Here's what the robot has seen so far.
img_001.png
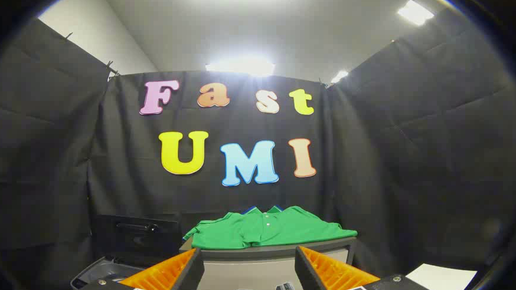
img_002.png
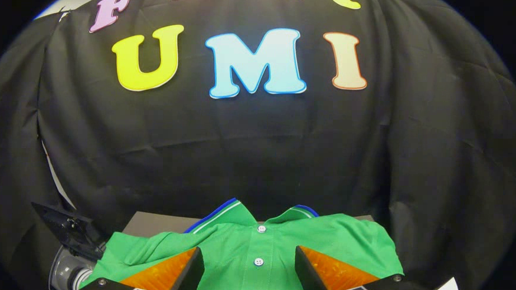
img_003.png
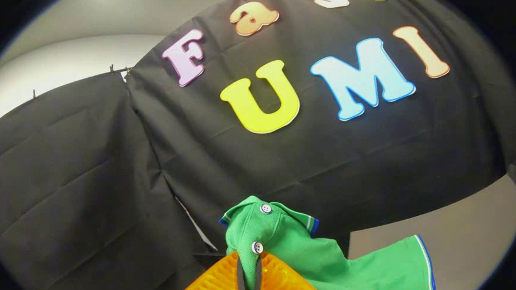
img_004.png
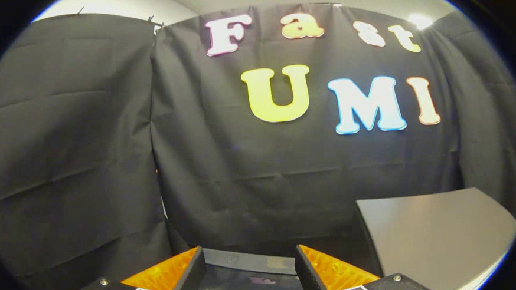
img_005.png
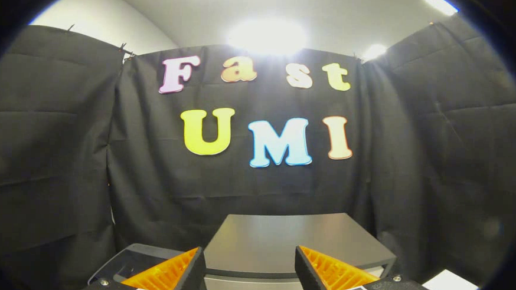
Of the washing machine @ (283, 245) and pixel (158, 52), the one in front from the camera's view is the washing machine @ (283, 245).
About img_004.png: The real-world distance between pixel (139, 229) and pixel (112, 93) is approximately 711 mm.
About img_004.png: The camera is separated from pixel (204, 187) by 869 mm.
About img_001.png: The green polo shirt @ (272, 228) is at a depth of 448 mm.
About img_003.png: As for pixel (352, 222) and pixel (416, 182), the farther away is pixel (352, 222).
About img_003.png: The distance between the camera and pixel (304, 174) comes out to 830 mm.
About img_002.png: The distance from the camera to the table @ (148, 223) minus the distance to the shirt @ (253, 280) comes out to 101 mm.
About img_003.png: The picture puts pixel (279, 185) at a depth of 864 mm.
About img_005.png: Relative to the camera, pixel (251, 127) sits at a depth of 1145 mm.
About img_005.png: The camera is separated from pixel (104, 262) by 601 mm.
